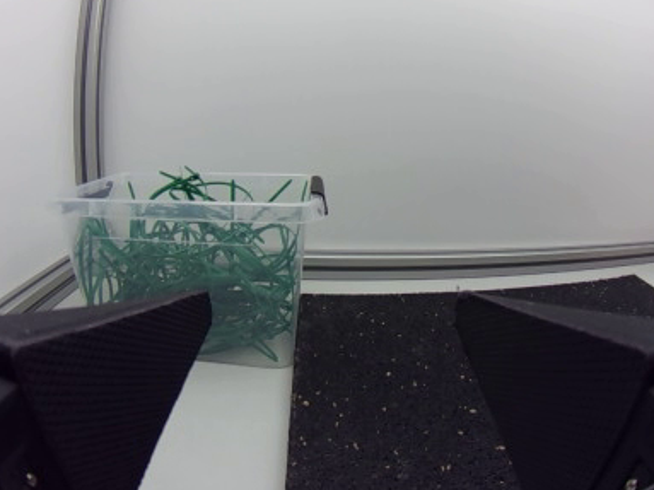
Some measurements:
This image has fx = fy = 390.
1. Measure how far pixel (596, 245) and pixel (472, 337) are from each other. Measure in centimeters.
~75.8 cm.
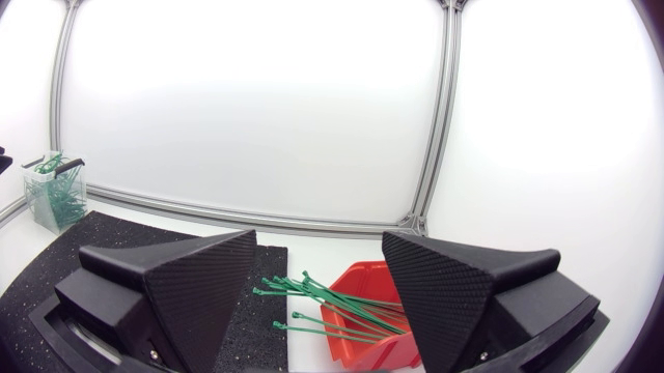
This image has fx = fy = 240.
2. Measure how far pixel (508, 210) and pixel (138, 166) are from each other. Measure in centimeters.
~93.9 cm.
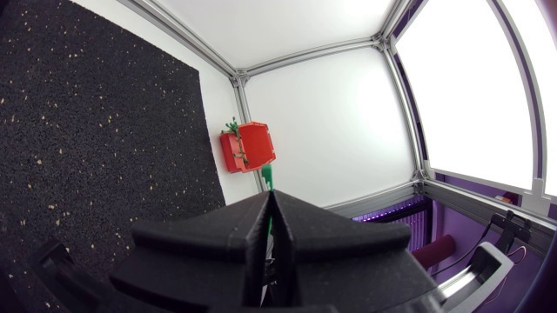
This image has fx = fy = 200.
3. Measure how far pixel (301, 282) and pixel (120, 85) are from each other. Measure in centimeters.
~35.7 cm.
